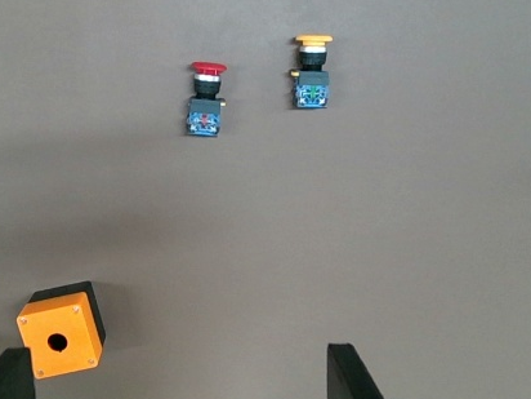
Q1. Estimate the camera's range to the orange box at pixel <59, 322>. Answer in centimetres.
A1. approx. 54 centimetres

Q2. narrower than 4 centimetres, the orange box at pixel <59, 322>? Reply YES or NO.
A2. NO

